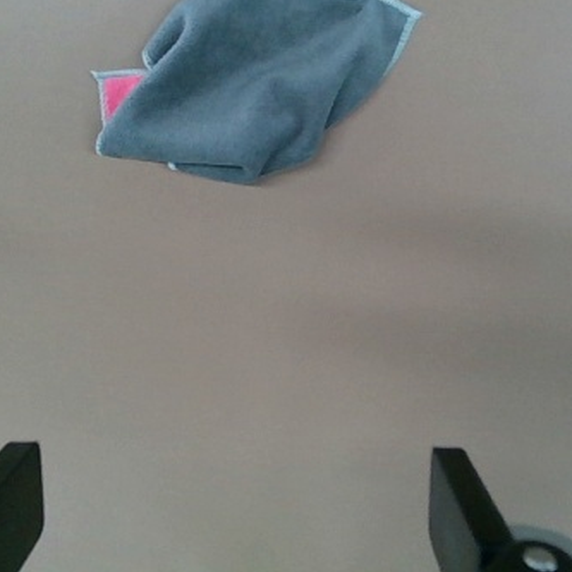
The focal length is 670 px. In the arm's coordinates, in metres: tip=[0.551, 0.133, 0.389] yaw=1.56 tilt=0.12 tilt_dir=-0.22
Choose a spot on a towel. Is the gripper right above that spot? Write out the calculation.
Towel: at (260, 60)
Going straight down, the gripper lands at: (279, 182)
Error right in the image ≈ -0.013 m
Error up in the image ≈ 0.098 m
Image right, in the arm's axes = (cos(yaw), sin(yaw)) = (cos(1.56), sin(1.56)) = (0.011, 1.000)
Image up, in the arm's axes = (-sin(yaw), cos(yaw)) = (-1.000, 0.011)
Move = error right · image right + error up · image up = -0.013 · (0.011, 1.000) + 0.098 · (-1.000, 0.011) = (-0.098, -0.012) m
New position = tip + move = (0.551, 0.133) + (-0.098, -0.012) = (0.453, 0.121) m
Distance to move = √((-0.098)² + (-0.012)²) = 0.099 m
Lined up (within 0.02 m)? 0.099 ≥ 0.02, so no
